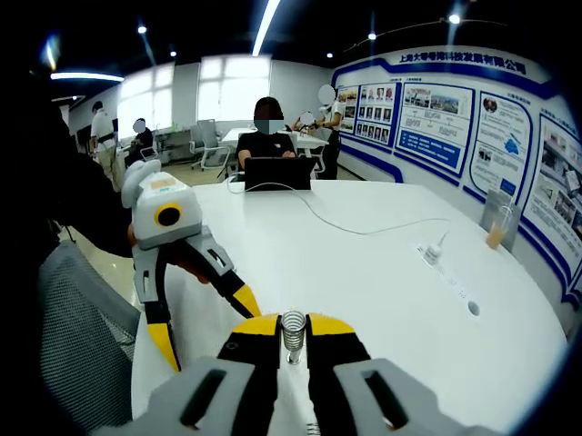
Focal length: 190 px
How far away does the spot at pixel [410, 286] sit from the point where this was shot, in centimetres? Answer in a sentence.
The spot at pixel [410, 286] appears at a camera distance of 30.2 cm.
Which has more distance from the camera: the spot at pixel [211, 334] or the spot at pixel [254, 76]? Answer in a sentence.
Of the spot at pixel [254, 76] and the spot at pixel [211, 334], the more distant from the viewpoint is the spot at pixel [254, 76].
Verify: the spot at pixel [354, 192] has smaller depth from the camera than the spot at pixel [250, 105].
yes
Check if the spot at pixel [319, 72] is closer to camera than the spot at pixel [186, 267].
no
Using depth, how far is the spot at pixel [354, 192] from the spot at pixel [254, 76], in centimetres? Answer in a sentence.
distance from the spot at pixel [354, 192] to the spot at pixel [254, 76] is roughly 434.6 cm
